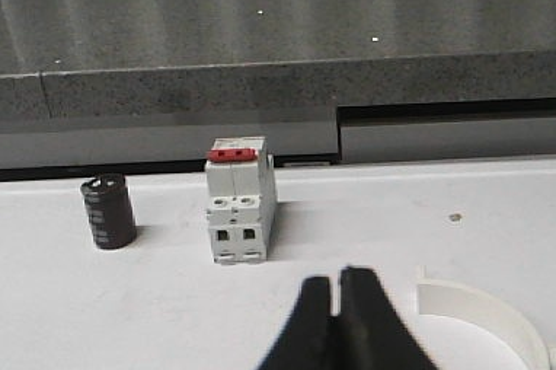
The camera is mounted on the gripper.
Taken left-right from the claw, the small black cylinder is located 159 mm to the left.
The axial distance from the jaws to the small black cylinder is 342 mm.
